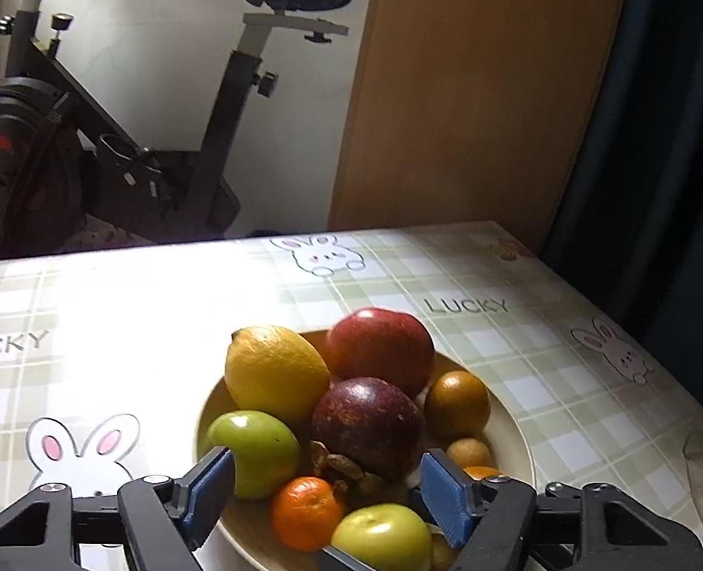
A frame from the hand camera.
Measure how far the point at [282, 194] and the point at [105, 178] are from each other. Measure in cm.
52.0
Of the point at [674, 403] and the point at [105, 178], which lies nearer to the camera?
point at [674, 403]
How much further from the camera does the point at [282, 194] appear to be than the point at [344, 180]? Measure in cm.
72.0
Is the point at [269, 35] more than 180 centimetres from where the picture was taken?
No
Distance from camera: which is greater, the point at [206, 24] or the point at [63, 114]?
point at [206, 24]
